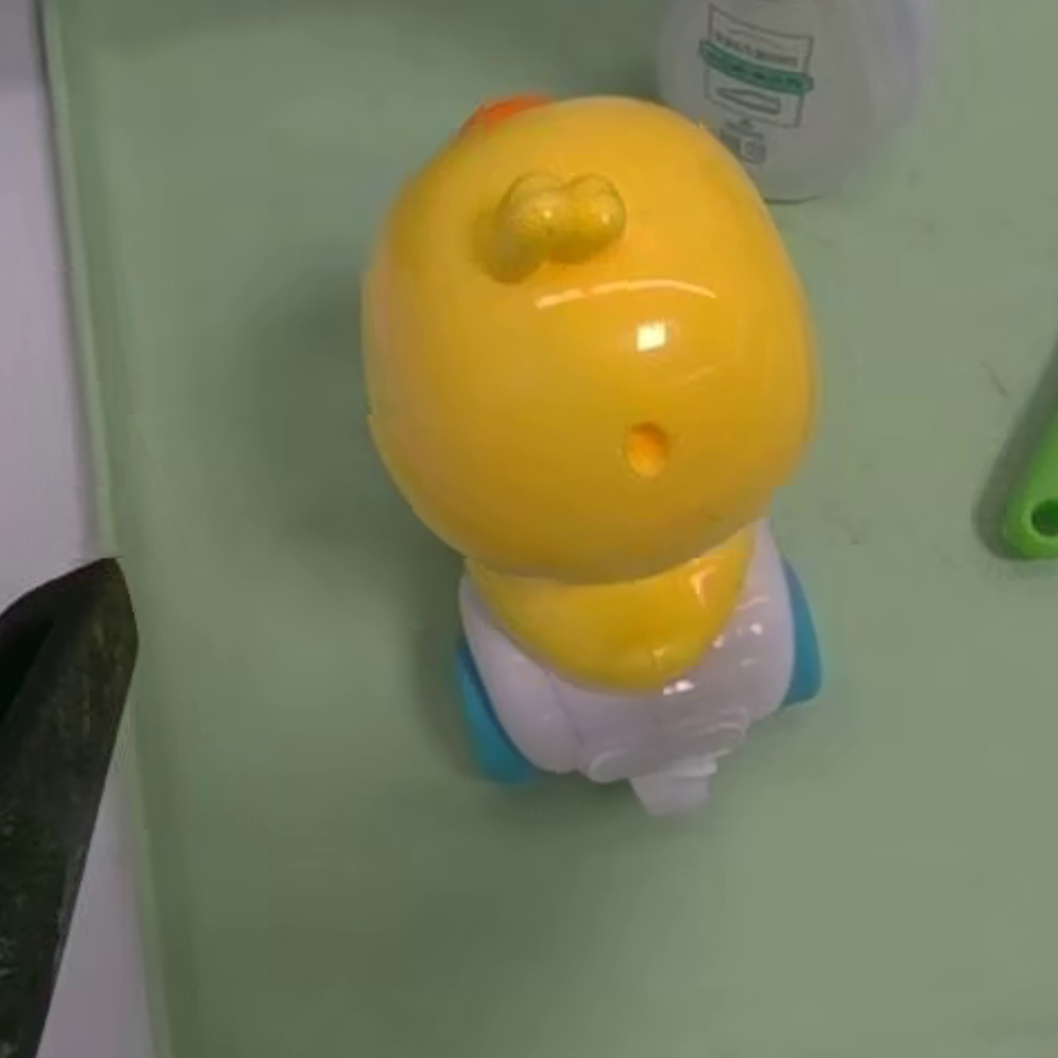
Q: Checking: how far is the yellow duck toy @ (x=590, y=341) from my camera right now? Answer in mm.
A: 137 mm or so.
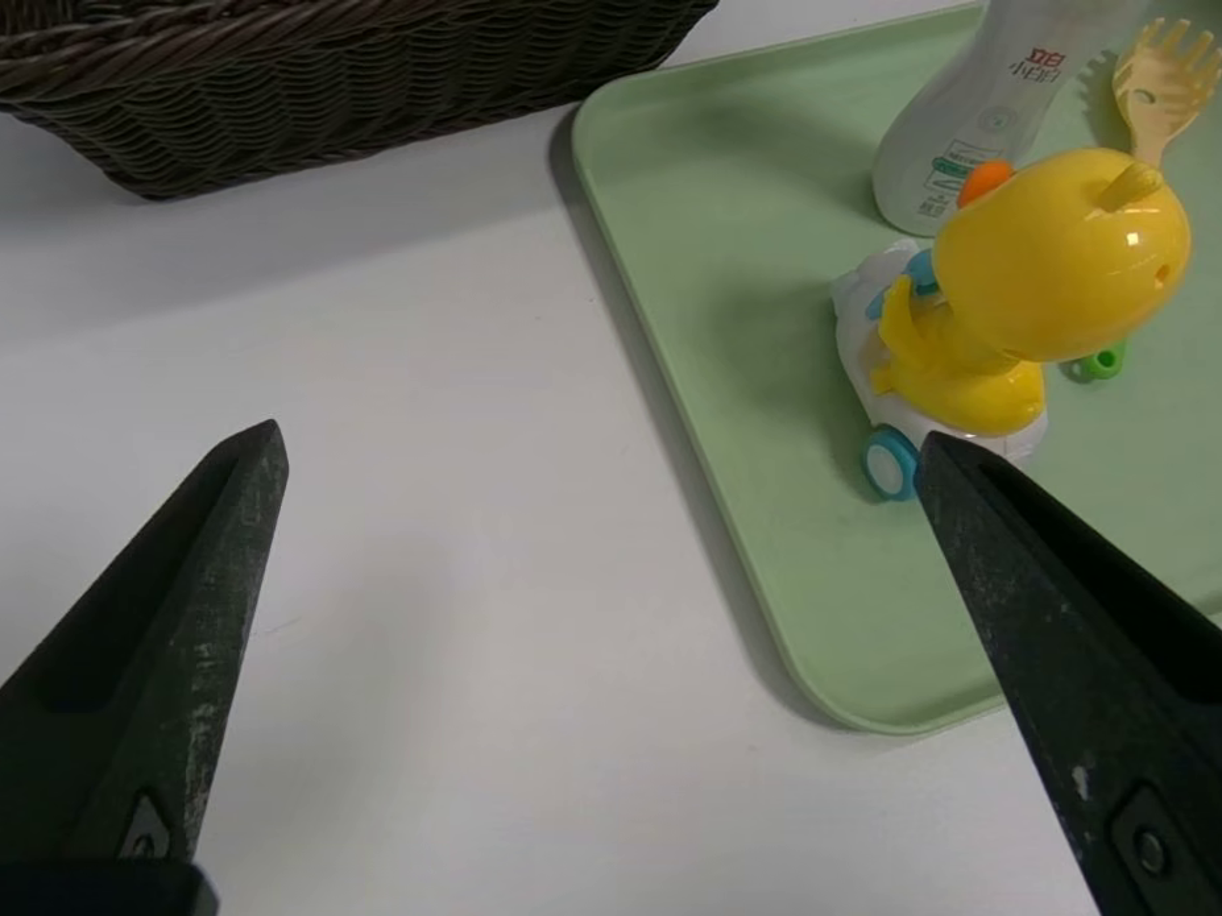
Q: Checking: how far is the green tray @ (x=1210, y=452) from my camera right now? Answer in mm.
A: 304 mm or so.
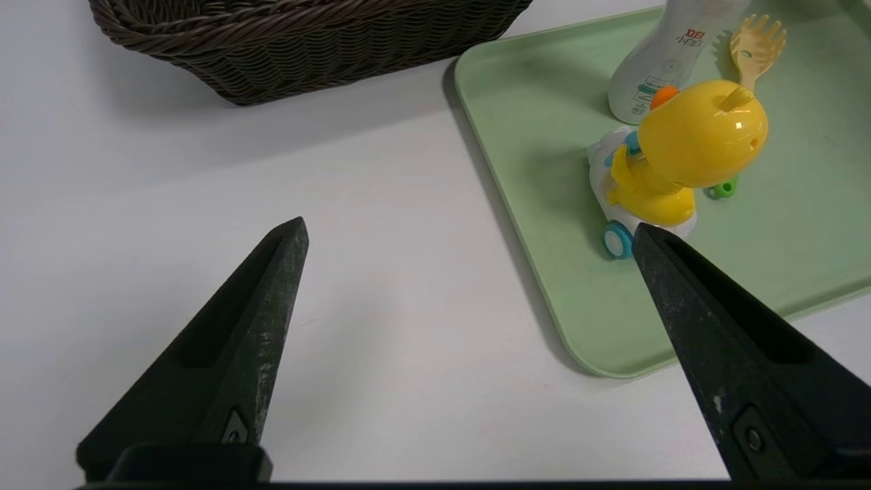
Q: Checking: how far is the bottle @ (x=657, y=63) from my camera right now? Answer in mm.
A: 282 mm or so.
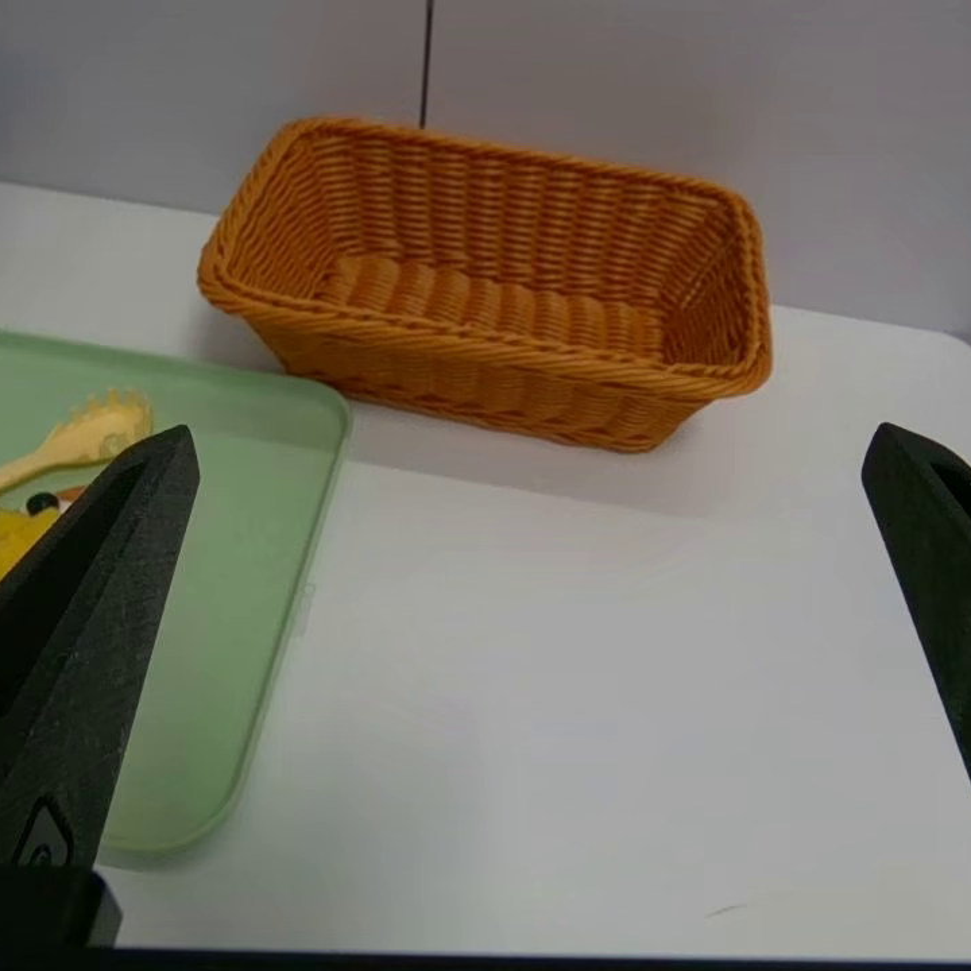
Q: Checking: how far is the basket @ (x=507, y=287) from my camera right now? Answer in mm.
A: 571 mm or so.
